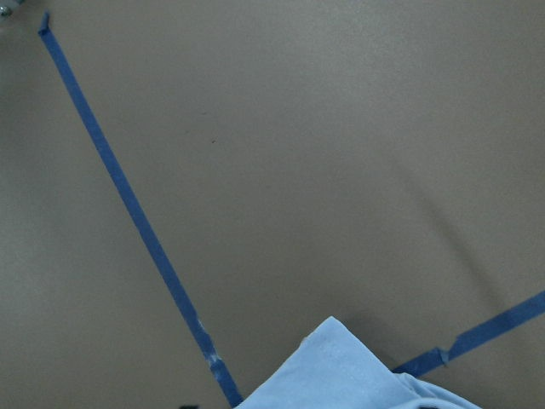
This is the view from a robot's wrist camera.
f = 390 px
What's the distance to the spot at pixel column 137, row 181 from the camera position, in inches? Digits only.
11.1

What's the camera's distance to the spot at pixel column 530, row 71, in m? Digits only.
0.225

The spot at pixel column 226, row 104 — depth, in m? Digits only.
0.270

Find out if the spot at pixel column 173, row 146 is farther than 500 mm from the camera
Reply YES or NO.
NO

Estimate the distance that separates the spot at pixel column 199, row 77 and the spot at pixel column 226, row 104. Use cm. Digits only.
2.9

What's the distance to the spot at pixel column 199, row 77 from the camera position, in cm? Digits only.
27.6

